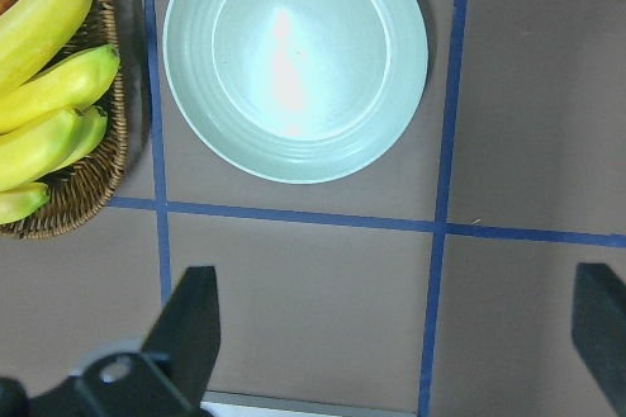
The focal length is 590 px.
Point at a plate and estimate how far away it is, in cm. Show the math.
Position in the image: (295, 36)
Opposite edges: (169, 7), (421, 91)
Apparent span = sqrt((421 - 169)**2 + (91 - 7)**2) = 266 px
Real span ~ 19.5 cm
Distance from the camera = focal length * real span / apparent span = 590 * 19.5 / 266 = 43.3 cm
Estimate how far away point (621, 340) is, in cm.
11.7
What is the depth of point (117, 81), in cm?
43.9
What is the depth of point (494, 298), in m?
0.503
